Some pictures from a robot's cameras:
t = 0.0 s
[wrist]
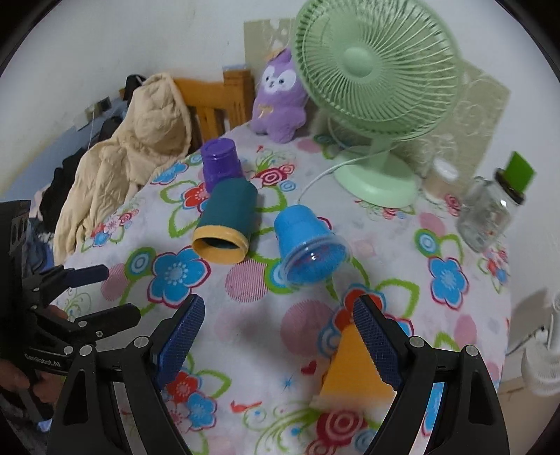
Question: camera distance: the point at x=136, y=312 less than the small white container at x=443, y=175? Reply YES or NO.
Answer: YES

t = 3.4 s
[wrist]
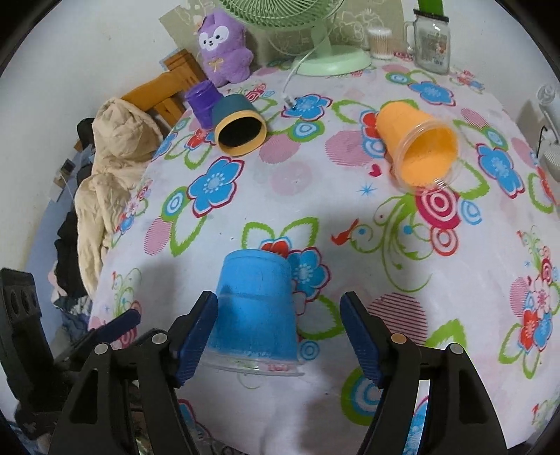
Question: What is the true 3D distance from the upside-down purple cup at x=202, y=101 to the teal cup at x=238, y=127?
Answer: 82 mm

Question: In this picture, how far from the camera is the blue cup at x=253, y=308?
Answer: 119 mm

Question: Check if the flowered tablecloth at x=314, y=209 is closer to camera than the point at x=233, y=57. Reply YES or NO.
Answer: YES

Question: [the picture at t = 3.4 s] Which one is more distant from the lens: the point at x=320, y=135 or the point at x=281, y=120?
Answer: The point at x=281, y=120

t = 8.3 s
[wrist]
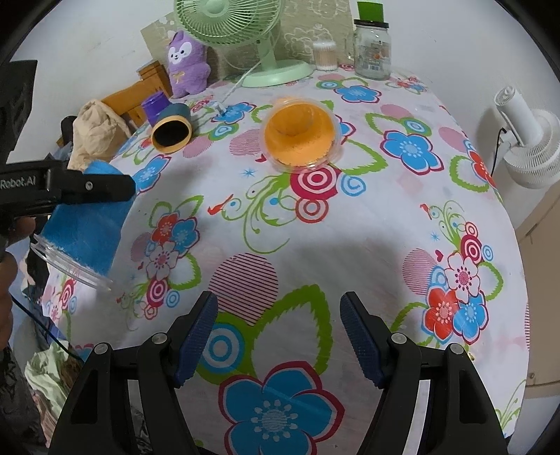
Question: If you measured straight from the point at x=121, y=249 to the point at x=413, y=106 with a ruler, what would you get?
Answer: 477 mm

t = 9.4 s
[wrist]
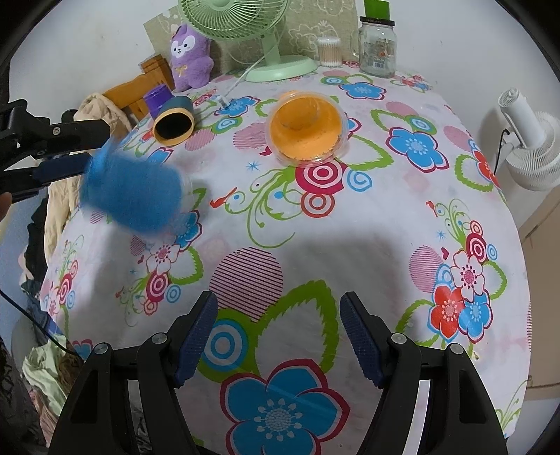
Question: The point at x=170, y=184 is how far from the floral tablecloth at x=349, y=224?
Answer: 145 mm

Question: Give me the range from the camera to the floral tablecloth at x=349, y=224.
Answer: 164 mm

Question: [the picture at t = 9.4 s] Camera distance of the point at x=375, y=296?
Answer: 134 mm

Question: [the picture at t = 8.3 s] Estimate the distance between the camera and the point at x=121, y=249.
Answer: 210 mm

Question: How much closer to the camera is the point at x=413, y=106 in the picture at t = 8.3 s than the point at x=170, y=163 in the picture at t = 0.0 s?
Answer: 367 mm

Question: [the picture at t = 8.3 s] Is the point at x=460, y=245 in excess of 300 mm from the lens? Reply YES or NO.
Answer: NO

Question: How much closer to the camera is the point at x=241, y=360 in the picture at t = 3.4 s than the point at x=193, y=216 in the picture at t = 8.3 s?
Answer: 105 mm

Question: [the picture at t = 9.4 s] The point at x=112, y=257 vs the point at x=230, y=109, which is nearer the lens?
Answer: The point at x=112, y=257

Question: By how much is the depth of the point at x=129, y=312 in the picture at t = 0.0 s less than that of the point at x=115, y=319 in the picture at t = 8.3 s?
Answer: 43 mm

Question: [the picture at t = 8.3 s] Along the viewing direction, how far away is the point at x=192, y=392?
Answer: 123 mm

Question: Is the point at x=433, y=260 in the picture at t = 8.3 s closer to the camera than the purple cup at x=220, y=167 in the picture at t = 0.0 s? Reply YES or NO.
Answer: YES

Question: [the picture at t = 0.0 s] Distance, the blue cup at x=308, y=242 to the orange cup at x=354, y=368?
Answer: 126 mm

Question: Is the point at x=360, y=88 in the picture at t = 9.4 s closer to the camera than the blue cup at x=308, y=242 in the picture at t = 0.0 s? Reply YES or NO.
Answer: NO

